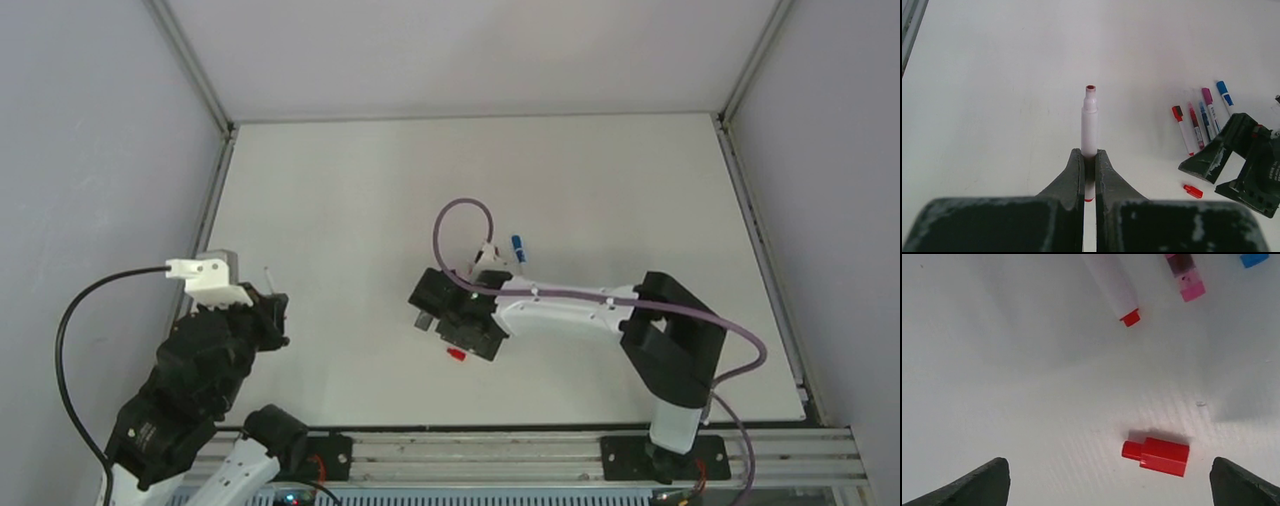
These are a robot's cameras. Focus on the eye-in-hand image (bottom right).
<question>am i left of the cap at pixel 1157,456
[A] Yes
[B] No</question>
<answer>A</answer>
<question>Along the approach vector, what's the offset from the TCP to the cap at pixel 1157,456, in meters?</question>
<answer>0.016 meters.</answer>
